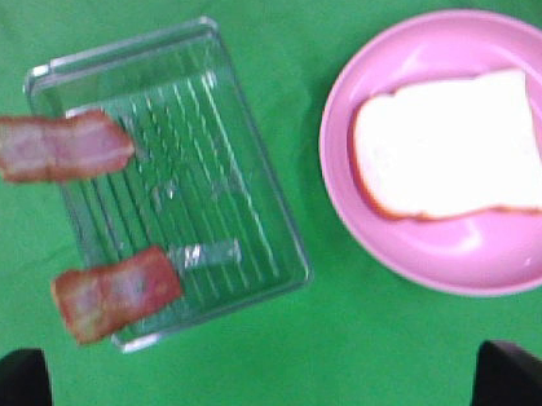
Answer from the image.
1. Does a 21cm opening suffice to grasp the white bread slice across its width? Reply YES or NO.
YES.
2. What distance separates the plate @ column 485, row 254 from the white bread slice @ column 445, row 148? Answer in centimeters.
8.1cm.
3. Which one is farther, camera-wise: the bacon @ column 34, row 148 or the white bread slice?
The white bread slice.
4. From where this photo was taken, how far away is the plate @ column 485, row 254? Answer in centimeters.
45.6cm.
